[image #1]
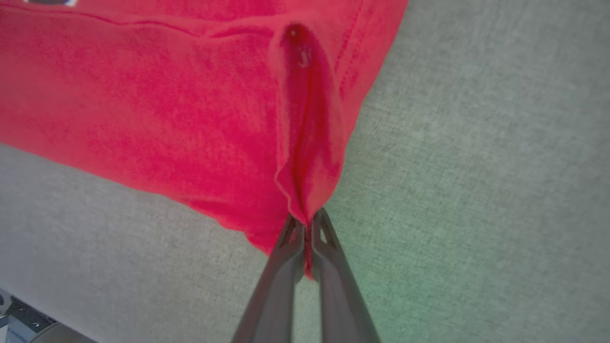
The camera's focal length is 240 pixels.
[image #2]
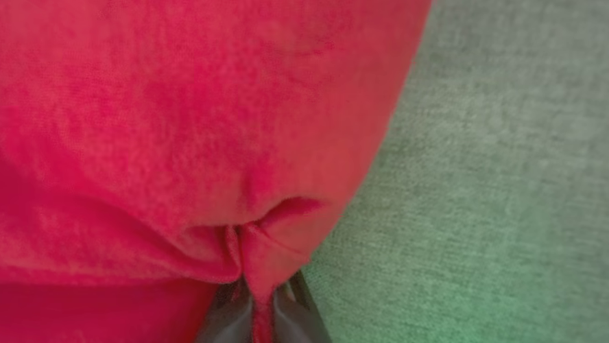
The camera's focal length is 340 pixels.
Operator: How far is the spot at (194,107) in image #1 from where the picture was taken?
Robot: 102 millimeters
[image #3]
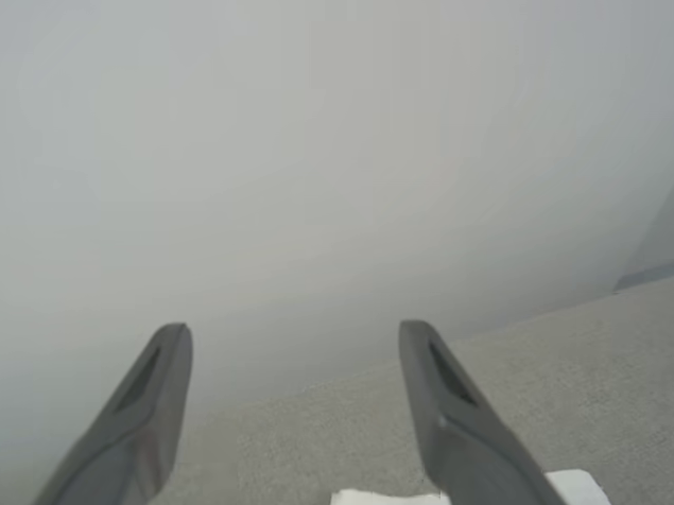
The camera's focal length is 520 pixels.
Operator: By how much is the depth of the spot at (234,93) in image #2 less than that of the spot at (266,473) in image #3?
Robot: 221 millimeters
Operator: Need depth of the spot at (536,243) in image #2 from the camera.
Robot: 81 millimeters
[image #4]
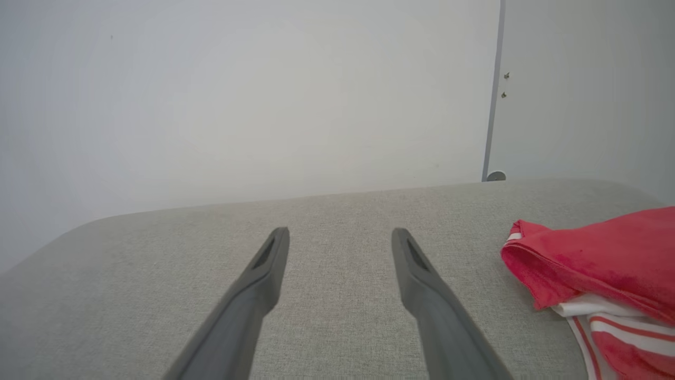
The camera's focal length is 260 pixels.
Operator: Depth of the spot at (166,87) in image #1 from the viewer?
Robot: 102 millimeters
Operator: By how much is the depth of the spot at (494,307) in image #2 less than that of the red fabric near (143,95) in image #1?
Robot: 21 millimeters
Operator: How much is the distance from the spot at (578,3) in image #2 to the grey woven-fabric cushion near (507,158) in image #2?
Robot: 35 millimeters
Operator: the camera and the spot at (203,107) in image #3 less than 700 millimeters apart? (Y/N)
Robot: Y
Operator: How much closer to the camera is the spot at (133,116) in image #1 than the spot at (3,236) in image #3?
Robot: 239 millimeters
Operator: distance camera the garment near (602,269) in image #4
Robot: 178 millimeters
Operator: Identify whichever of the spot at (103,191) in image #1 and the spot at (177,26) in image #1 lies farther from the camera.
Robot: The spot at (103,191) in image #1
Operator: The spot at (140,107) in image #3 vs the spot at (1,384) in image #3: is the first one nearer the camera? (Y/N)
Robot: Y
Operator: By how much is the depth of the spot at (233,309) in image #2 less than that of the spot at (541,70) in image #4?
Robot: 439 millimeters
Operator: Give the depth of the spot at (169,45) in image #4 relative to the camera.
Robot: 540 millimeters
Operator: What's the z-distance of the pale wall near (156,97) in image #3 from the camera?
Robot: 326 millimeters
